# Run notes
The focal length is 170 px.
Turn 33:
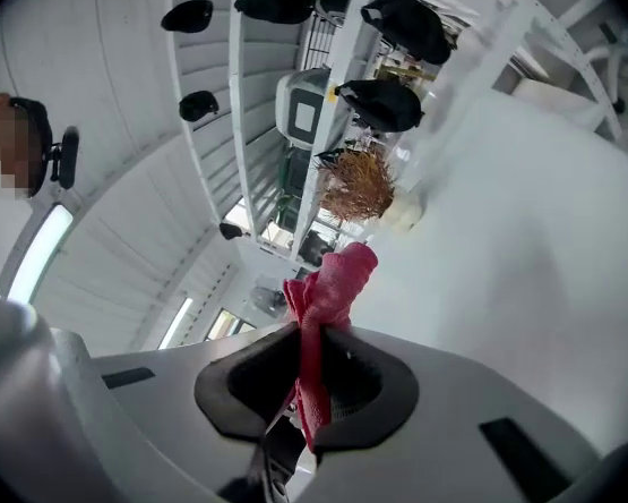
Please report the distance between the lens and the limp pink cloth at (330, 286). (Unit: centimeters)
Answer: 10.3 centimeters.
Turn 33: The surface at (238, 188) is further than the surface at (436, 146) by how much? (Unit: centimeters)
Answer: 126.7 centimeters.
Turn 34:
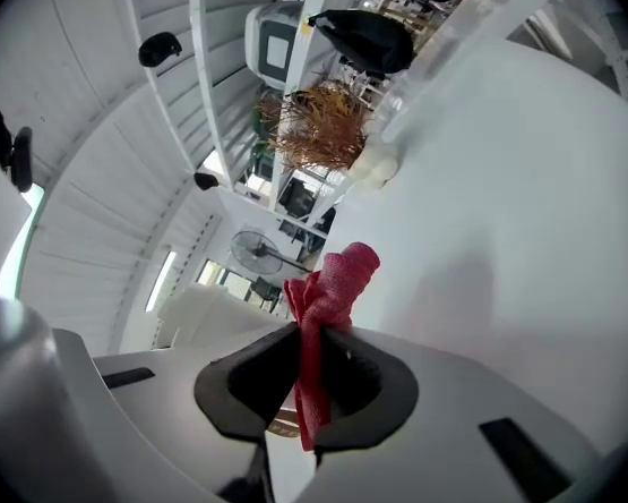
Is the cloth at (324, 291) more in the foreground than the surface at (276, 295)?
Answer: Yes.
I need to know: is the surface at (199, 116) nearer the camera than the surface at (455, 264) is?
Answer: No.
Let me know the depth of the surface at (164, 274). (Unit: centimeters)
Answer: 251.3 centimeters.
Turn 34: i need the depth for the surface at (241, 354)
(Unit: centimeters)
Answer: 6.3 centimeters.
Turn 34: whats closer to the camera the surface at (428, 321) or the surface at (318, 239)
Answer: The surface at (428, 321).
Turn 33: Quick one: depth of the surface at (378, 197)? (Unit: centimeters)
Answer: 35.2 centimeters.
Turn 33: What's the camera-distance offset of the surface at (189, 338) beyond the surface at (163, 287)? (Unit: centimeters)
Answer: 121.9 centimeters.
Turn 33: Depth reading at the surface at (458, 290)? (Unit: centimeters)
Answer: 18.6 centimeters.
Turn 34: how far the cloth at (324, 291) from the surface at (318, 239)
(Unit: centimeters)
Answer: 192.1 centimeters.
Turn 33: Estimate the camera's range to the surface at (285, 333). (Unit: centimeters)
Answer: 9.0 centimeters.
